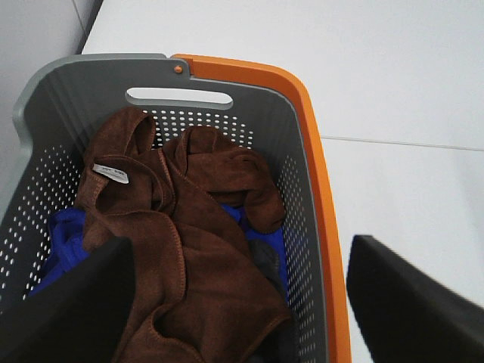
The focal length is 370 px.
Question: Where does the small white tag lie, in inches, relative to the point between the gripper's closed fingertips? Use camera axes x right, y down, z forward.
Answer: [-4.9, -0.9, 9.4]

